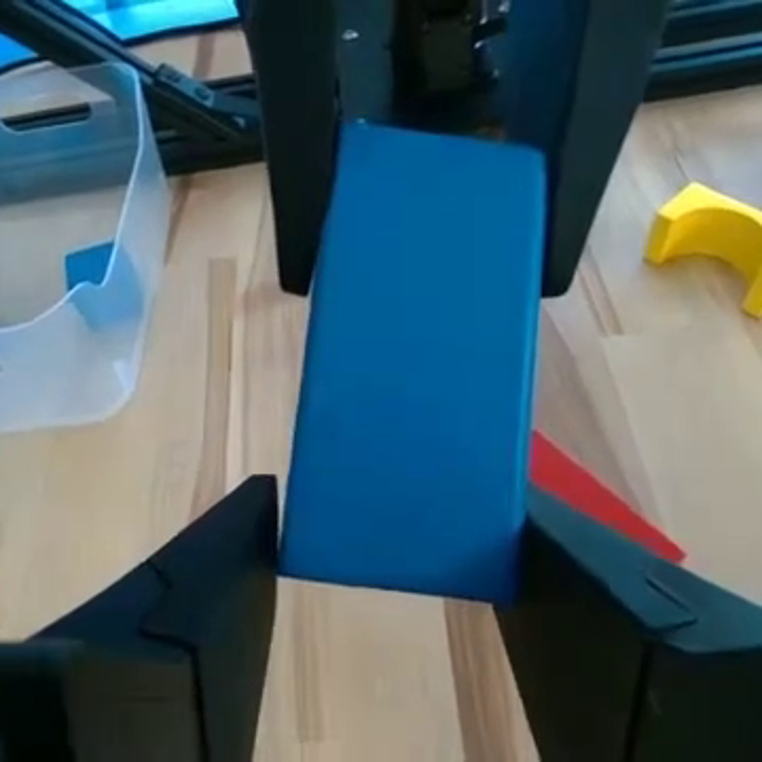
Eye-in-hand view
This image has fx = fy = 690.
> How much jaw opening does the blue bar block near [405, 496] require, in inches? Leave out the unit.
1.2
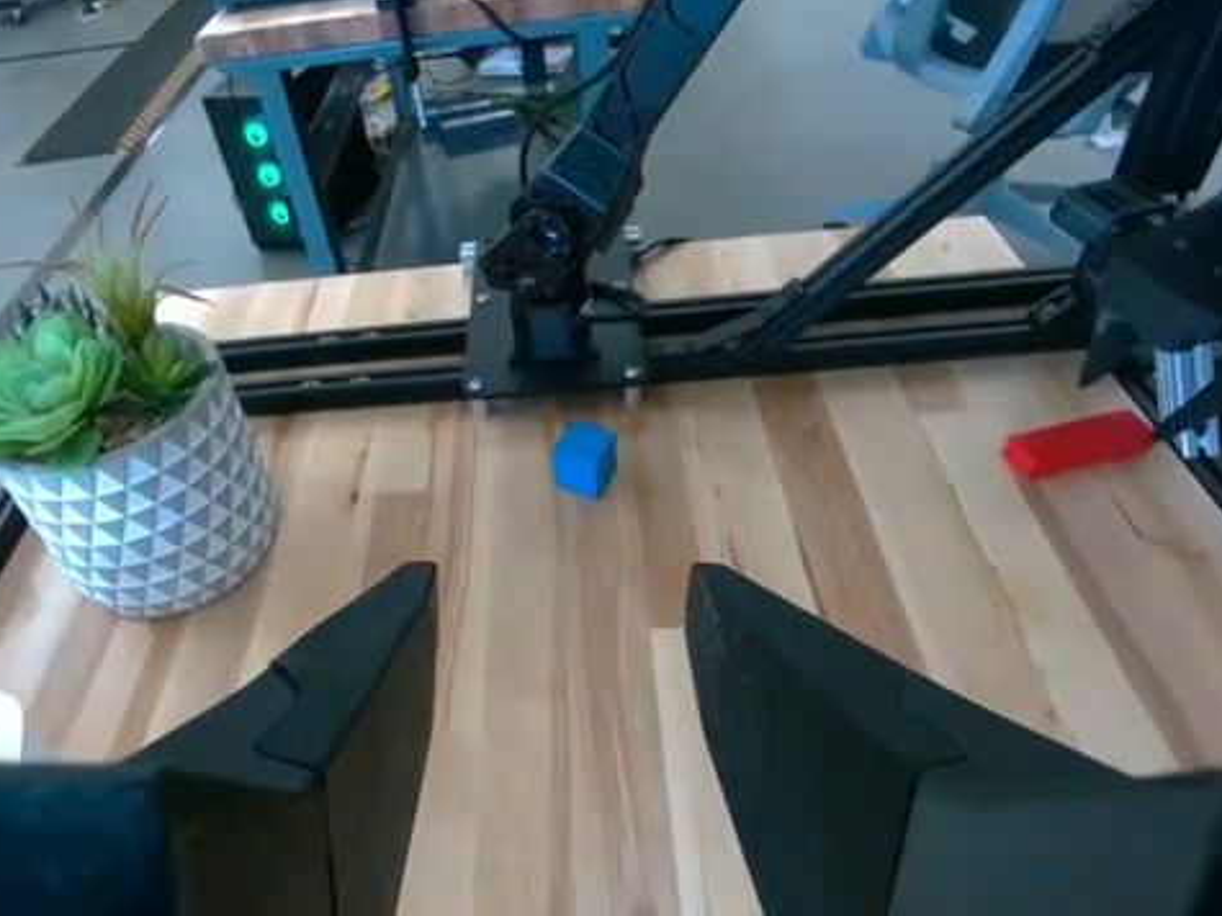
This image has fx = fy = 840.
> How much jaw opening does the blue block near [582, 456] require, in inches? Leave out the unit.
1.5
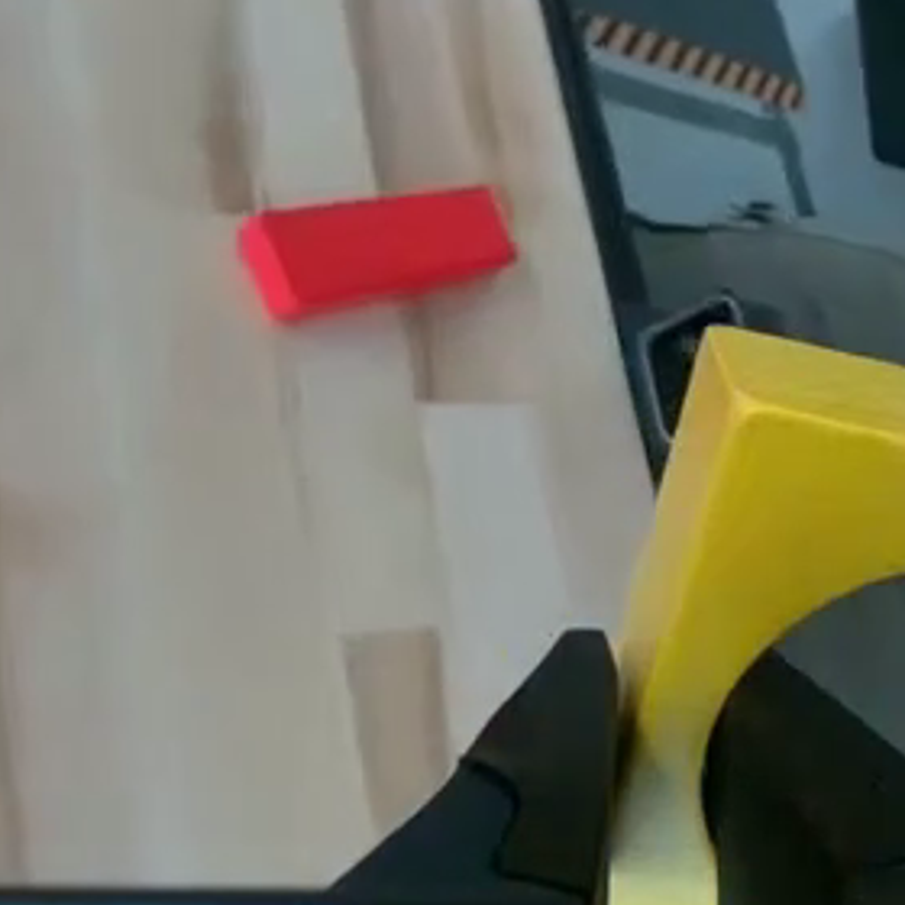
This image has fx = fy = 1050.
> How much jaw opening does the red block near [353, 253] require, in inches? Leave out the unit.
1.2
